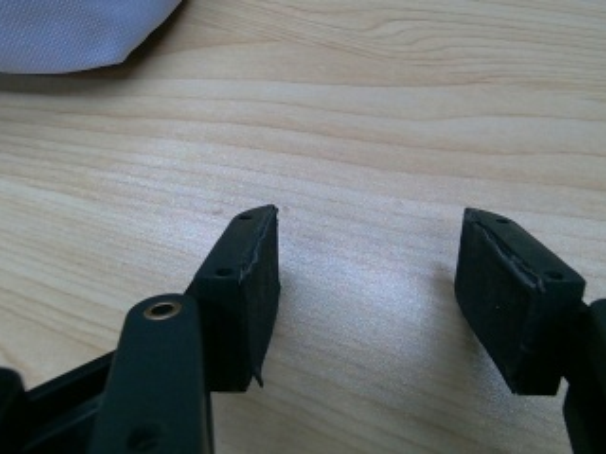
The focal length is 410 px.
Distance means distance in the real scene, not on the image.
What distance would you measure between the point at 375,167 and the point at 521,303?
0.232 feet

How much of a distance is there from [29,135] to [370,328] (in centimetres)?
12.8

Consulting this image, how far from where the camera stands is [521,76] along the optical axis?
145 millimetres

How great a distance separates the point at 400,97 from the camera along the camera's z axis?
143mm

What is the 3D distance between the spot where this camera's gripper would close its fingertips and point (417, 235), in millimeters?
18

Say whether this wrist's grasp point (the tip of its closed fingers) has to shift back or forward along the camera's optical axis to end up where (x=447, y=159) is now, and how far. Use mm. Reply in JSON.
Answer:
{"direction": "forward", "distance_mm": 18}

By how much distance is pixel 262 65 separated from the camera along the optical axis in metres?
0.155

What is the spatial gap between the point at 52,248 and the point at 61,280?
0.037ft

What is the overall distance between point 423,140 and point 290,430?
9.5cm

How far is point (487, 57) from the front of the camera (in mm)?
150

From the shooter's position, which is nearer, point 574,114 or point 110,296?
point 110,296

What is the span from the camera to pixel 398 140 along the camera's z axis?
0.440 ft

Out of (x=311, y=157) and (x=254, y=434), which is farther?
(x=311, y=157)

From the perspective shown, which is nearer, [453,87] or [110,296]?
[110,296]

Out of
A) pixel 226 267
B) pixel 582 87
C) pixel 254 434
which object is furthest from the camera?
pixel 582 87

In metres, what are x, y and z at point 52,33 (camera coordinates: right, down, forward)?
(-0.075, -0.059, 0.129)

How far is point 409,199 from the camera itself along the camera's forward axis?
0.404 feet

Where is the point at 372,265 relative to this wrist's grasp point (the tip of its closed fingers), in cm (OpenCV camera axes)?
(0.2, 0.2, 0.2)

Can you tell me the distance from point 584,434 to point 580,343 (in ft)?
0.048

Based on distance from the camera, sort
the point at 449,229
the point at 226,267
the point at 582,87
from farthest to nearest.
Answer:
the point at 582,87
the point at 449,229
the point at 226,267

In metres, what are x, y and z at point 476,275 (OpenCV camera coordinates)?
(0.037, 0.010, 0.086)

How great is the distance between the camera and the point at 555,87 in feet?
0.465

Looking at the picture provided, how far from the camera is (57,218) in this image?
126 millimetres

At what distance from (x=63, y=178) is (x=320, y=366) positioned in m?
0.099

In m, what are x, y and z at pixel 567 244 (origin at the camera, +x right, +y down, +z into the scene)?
(0.077, 0.005, 0.113)

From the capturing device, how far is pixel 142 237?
0.400ft

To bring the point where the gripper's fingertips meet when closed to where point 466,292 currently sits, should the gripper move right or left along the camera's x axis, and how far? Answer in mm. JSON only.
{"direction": "right", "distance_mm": 21}
